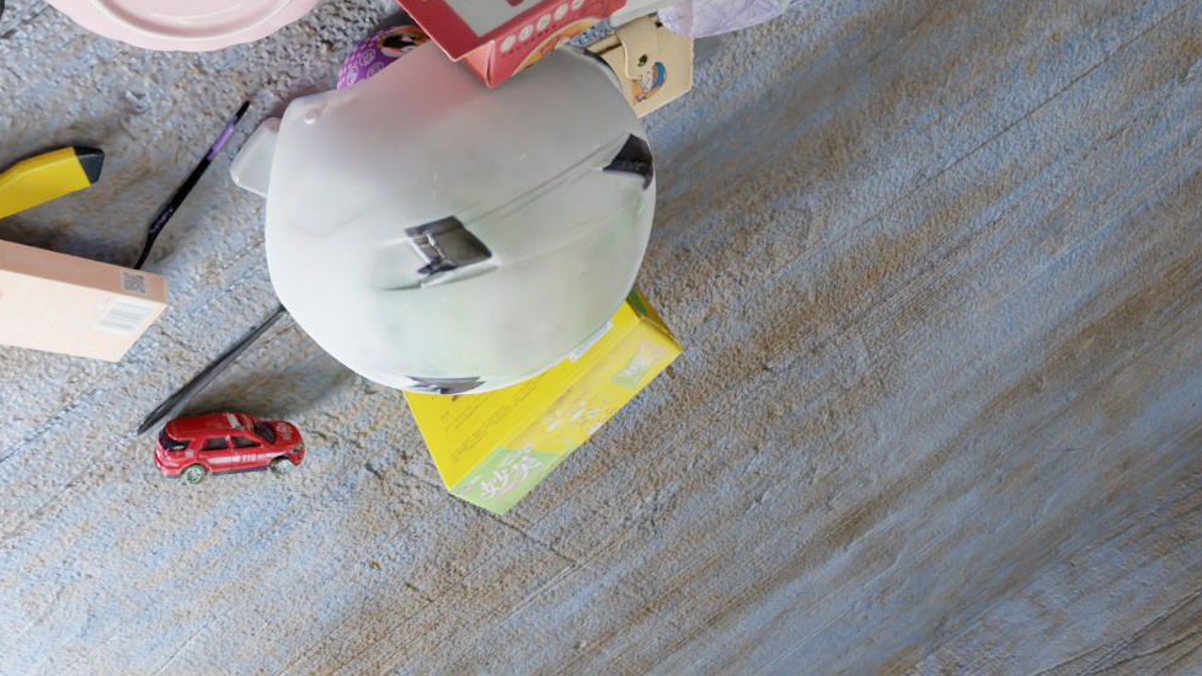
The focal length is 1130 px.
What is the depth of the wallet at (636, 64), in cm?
85.5
